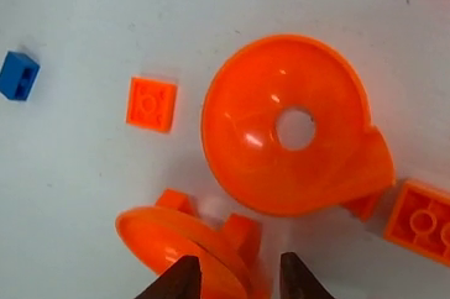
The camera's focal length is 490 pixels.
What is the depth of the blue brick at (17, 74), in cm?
18.8
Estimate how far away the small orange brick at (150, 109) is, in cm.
16.3
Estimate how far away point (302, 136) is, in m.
0.141
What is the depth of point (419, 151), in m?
0.133
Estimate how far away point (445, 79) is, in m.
0.128
